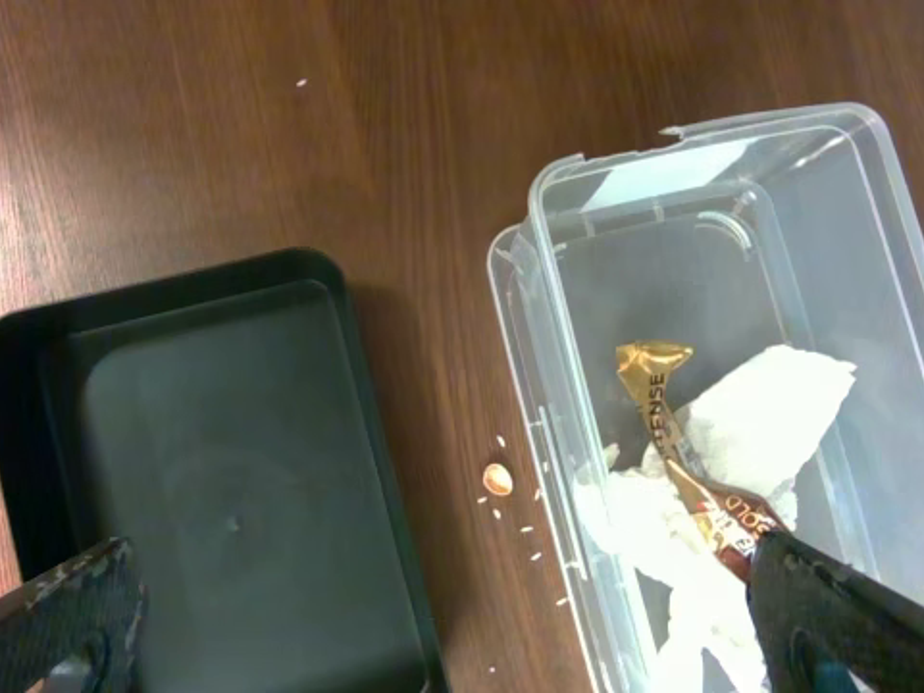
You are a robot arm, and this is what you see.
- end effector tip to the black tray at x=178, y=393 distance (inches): 11.8
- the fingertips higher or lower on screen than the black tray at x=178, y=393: lower
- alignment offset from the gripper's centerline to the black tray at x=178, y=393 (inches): 6.1 to the left / 4.2 down
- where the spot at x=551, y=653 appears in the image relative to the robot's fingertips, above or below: below
